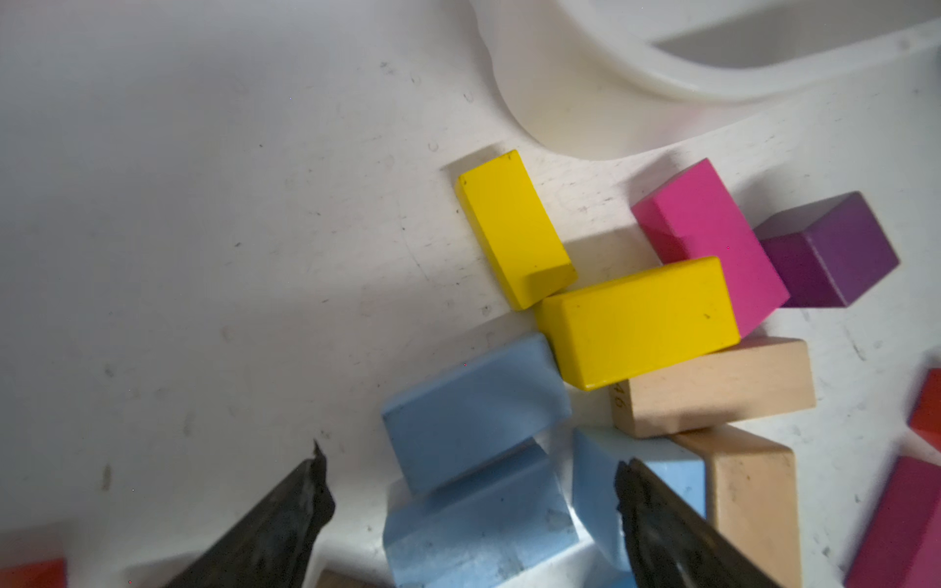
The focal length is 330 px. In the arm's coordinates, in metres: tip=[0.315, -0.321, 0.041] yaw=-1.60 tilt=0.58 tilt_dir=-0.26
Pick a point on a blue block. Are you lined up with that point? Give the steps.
Blue block: at (472, 413)
Spot straight below the gripper: (462, 454)
Error right in the picture ≈ 0.004 m
Error up in the picture ≈ 0.013 m
Picture right, in the arm's axes = (cos(yaw), sin(yaw)) = (cos(-1.60), sin(-1.60)) = (-0.029, -1.000)
Picture up, in the arm's axes = (-sin(yaw), cos(yaw)) = (1.000, -0.029)
Move = error right × picture right + error up × picture up = 0.004 × (-0.029, -1.000) + 0.013 × (1.000, -0.029) = (0.013, -0.004) m
Goal = tip + move = (0.315, -0.321) + (0.013, -0.004) = (0.328, -0.325) m
Length of the move = √(0.013² + (-0.004)²) = 0.014 m
Lined up (within 0.02 m)? 0.014 < 0.02, so yes
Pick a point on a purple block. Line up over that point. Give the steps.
Purple block: at (828, 248)
Spot straight below the gripper: (462, 454)
Error right in the picture ≈ 0.124 m
Error up in the picture ≈ 0.065 m
Picture right, in the arm's axes = (cos(yaw), sin(yaw)) = (cos(-1.60), sin(-1.60)) = (-0.029, -1.000)
Picture up, in the arm's axes = (-sin(yaw), cos(yaw)) = (1.000, -0.029)
Move = error right × picture right + error up × picture up = 0.124 × (-0.029, -1.000) + 0.065 × (1.000, -0.029) = (0.061, -0.126) m
Goal = tip + move = (0.315, -0.321) + (0.061, -0.126) = (0.376, -0.447) m
Length of the move = √(0.061² + (-0.126)²) = 0.140 m
Lined up already (within 0.02 m)? 0.140 ≥ 0.02, so no
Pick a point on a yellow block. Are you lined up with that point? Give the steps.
Yellow block: at (505, 211)
Spot straight below the gripper: (462, 454)
Error right in the picture ≈ 0.015 m
Error up in the picture ≈ 0.077 m
Picture right, in the arm's axes = (cos(yaw), sin(yaw)) = (cos(-1.60), sin(-1.60)) = (-0.029, -1.000)
Picture up, in the arm's axes = (-sin(yaw), cos(yaw)) = (1.000, -0.029)
Move = error right × picture right + error up × picture up = 0.015 × (-0.029, -1.000) + 0.077 × (1.000, -0.029) = (0.077, -0.017) m
Goal = tip + move = (0.315, -0.321) + (0.077, -0.017) = (0.392, -0.338) m
Length of the move = √(0.077² + (-0.017)²) = 0.079 m
Lined up (within 0.02 m)? 0.079 ≥ 0.02, so no
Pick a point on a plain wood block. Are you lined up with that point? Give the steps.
Plain wood block: at (753, 380)
Spot straight below the gripper: (462, 454)
Error right in the picture ≈ 0.108 m
Error up in the picture ≈ 0.020 m
Picture right, in the arm's axes = (cos(yaw), sin(yaw)) = (cos(-1.60), sin(-1.60)) = (-0.029, -1.000)
Picture up, in the arm's axes = (-sin(yaw), cos(yaw)) = (1.000, -0.029)
Move = error right × picture right + error up × picture up = 0.108 × (-0.029, -1.000) + 0.020 × (1.000, -0.029) = (0.017, -0.109) m
Goal = tip + move = (0.315, -0.321) + (0.017, -0.109) = (0.332, -0.430) m
Length of the move = √(0.017² + (-0.109)²) = 0.110 m
Lined up (within 0.02 m)? 0.110 ≥ 0.02, so no
